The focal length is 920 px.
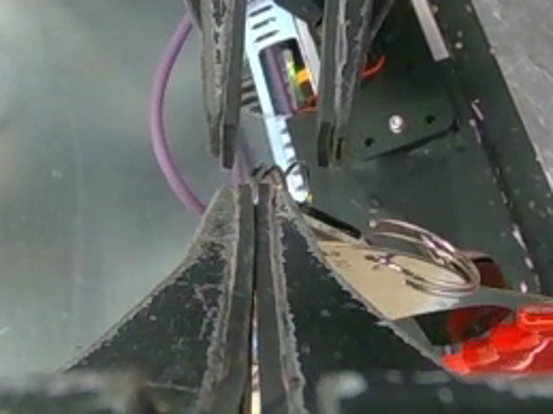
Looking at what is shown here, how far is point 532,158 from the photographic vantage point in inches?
21.79

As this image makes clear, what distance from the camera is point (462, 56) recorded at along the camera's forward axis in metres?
0.589

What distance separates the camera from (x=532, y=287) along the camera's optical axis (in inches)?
20.45

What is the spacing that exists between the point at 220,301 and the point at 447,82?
19.76 inches

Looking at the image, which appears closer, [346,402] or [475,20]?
[346,402]

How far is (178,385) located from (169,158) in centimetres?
55.6

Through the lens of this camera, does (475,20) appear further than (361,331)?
Yes

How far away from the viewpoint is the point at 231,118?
0.527 feet

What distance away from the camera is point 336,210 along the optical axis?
1.892ft

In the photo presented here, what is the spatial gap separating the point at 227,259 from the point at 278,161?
0.491 meters

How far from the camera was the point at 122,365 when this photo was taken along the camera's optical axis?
0.270 ft

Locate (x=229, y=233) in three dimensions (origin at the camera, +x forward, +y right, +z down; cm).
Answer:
(12.3, -0.6, 0.3)

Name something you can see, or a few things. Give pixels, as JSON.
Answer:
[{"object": "plain split ring", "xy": [423, 248]}]

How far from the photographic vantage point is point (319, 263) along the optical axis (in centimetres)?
11.1

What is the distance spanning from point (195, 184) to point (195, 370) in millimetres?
537

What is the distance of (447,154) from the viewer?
0.566 metres

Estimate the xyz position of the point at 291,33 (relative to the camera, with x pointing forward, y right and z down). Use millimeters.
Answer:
(629, 11, -121)
